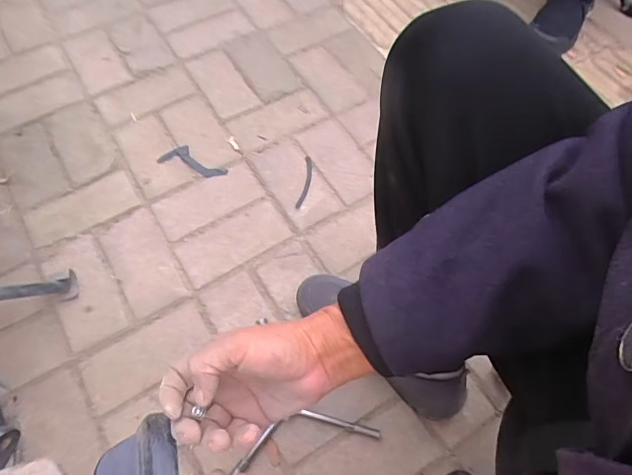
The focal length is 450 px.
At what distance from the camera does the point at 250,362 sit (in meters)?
0.317

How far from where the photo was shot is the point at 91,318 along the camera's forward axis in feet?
2.297

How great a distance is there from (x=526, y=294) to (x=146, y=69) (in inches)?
36.00

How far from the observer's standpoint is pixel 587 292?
0.285 m

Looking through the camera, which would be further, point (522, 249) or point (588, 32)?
point (588, 32)

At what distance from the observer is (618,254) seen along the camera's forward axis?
0.660 feet

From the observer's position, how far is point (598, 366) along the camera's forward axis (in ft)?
0.572

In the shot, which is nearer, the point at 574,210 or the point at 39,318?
the point at 574,210

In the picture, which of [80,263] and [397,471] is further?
[80,263]

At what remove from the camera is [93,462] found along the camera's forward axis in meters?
0.609

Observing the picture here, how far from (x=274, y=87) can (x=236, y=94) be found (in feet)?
0.263

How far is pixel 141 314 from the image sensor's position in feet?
2.314

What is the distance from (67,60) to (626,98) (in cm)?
122.8

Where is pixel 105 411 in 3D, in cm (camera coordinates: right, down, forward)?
(-30.2, 25.0, 64.1)

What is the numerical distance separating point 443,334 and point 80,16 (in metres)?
1.116

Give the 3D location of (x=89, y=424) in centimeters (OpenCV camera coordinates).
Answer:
(-32.2, 26.5, 63.3)

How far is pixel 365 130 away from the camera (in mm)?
886

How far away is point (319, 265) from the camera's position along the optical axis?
745 millimetres

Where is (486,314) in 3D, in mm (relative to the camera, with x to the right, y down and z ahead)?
(114, 51, 297)

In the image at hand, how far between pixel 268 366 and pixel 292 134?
63.6 cm

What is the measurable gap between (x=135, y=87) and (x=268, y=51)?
0.976 ft

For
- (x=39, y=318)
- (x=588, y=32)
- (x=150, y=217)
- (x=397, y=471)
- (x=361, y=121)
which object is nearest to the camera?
(x=397, y=471)

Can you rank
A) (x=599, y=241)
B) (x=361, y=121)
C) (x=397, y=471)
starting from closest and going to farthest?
(x=599, y=241)
(x=397, y=471)
(x=361, y=121)
